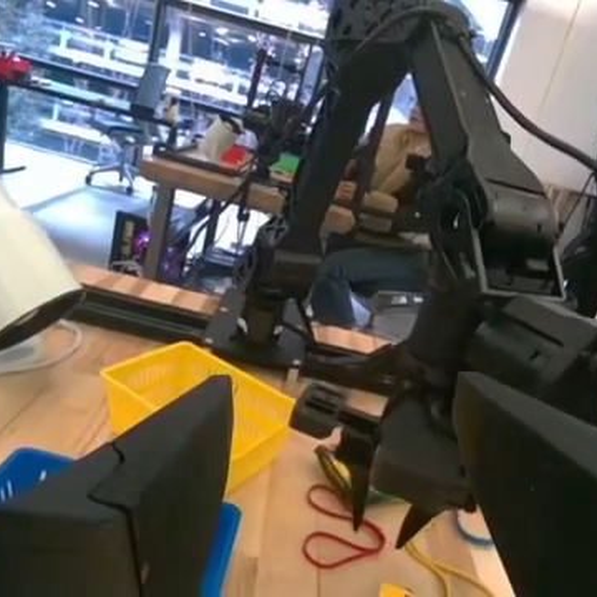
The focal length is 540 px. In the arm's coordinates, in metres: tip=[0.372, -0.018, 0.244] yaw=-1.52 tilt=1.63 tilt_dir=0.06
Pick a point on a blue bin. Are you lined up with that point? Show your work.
Blue bin: pixel (30, 463)
Spot straight below the gripper: below the picture
Gap right in the picture ≈ -0.144 m
Gap up in the picture ≈ 0.203 m
Picture right, in the arm's axes = (cos(yaw), sin(yaw)) = (cos(-1.52), sin(-1.52)) = (0.051, -0.999)
Picture up, in the arm's axes = (-sin(yaw), cos(yaw)) = (0.999, 0.051)
Move = gap right · picture right + gap up · picture up = -0.144 · (0.051, -0.999) + 0.203 · (0.999, 0.051) = (0.195, 0.154) m
Goal = tip + move = (0.372, -0.018) + (0.195, 0.154) = (0.567, 0.136) m
Distance to move = √(0.195² + 0.154²) = 0.248 m
Lined up (within 0.02 m)? 0.248 ≥ 0.02, so no
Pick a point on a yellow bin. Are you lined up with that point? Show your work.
Yellow bin: pixel (150, 380)
Spot straight below the gripper: below the picture
Gap right in the picture ≈ -0.109 m
Gap up in the picture ≈ 0.369 m
Picture right, in the arm's axes = (cos(yaw), sin(yaw)) = (cos(-1.52), sin(-1.52)) = (0.051, -0.999)
Picture up, in the arm's axes = (-sin(yaw), cos(yaw)) = (0.999, 0.051)
Move = gap right · picture right + gap up · picture up = -0.109 · (0.051, -0.999) + 0.369 · (0.999, 0.051) = (0.363, 0.128) m
Goal = tip + move = (0.372, -0.018) + (0.363, 0.128) = (0.735, 0.110) m
Distance to move = √(0.363² + 0.128²) = 0.385 m
Lined up (within 0.02 m)? 0.385 ≥ 0.02, so no
